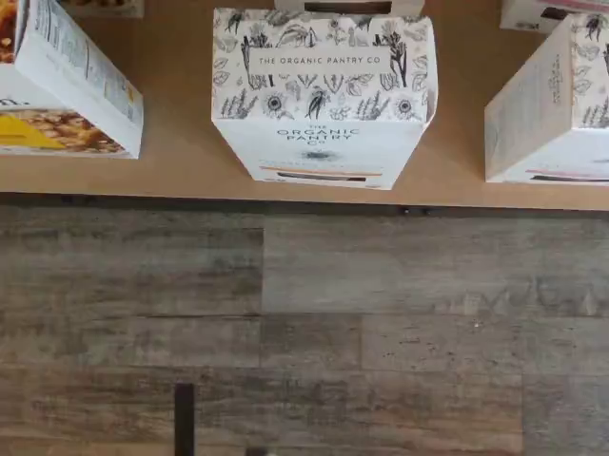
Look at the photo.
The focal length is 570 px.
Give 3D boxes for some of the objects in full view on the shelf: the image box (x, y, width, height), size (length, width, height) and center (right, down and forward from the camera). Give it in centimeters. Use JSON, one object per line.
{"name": "white patterned box", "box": [212, 9, 226, 181], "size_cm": [12.3, 6.6, 19.3], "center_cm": [1.4, -7.5, 40.4]}

